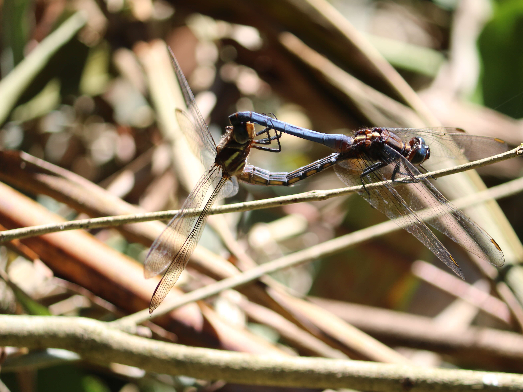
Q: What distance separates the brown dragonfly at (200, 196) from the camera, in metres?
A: About 0.099 m.
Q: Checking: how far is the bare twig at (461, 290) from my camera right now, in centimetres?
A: About 14.1 cm.
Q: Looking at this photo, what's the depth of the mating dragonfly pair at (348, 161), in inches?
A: About 4.1 in.
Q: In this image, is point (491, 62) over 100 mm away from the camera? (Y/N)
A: Y.
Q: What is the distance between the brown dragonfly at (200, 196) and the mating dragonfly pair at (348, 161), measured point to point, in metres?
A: About 0.032 m.
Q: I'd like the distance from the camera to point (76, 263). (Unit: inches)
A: About 3.5 in.
